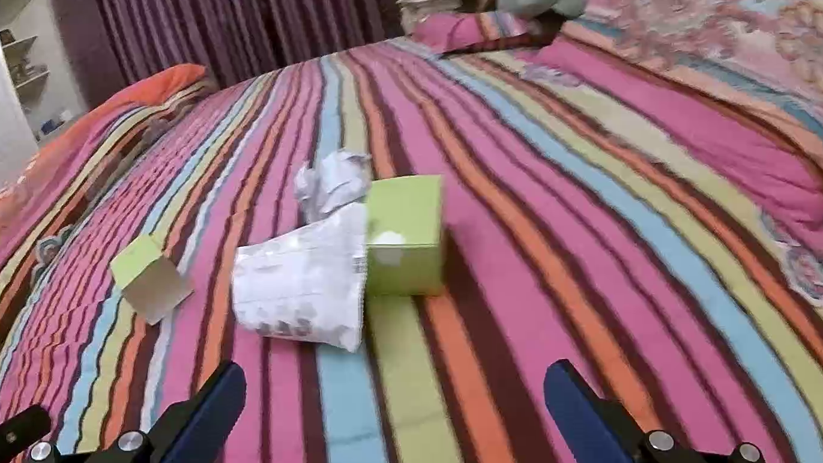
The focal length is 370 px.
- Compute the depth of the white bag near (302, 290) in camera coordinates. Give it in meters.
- Somewhere near 0.220 m.
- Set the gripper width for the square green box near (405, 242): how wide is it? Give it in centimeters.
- Something like 4.8 cm.
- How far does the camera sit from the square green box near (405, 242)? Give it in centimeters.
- Estimated at 22.5 cm.
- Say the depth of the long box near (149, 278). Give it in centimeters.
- 27.0 cm or so.
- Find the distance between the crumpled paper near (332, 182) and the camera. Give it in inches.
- I'd estimate 11.3 in.
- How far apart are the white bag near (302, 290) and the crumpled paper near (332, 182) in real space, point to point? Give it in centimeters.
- ~10.6 cm
